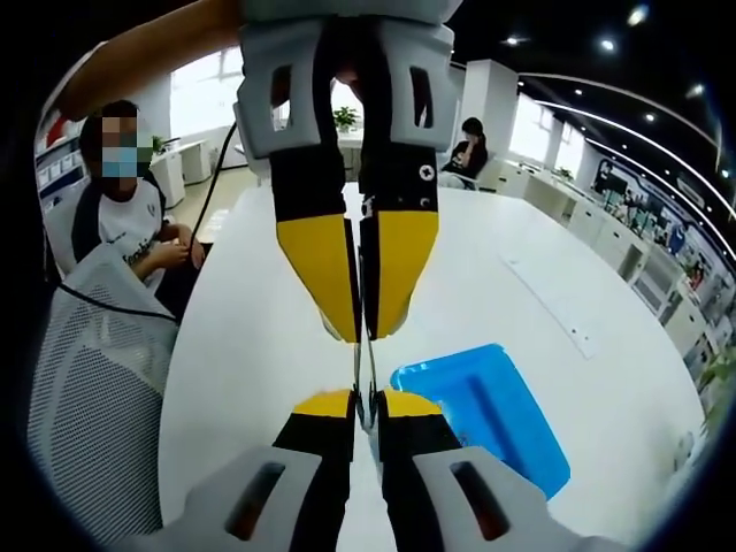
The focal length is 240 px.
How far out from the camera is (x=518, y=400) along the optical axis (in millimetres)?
180

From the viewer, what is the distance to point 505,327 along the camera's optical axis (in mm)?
310

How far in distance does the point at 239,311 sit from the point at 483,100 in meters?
4.419

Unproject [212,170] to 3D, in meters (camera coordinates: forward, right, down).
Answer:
(3.480, -2.948, -2.062)

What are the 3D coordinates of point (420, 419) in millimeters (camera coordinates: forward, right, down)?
(77, 18, 50)

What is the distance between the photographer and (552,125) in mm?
3451

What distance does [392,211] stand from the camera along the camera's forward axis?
0.073 m

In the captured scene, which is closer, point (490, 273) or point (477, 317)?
point (477, 317)

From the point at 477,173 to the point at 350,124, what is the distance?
1771 millimetres

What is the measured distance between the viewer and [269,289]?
1.067 feet

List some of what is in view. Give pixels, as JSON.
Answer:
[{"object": "thin tweezers", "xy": [373, 366]}]

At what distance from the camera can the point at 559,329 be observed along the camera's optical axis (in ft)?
1.017

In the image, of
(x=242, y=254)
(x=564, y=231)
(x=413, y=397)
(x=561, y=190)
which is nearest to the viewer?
(x=413, y=397)

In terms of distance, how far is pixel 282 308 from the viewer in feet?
0.982

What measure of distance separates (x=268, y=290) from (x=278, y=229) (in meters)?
0.284

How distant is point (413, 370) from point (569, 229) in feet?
9.089

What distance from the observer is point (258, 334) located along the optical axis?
26.3 centimetres

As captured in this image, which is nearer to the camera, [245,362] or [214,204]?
[245,362]
